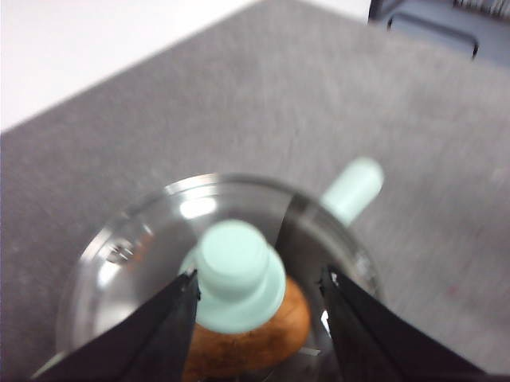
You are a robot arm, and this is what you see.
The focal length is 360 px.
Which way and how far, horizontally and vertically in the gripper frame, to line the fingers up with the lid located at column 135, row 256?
Left: 7.1 cm; down: 3.5 cm.
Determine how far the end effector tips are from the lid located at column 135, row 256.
About 10.9 cm.
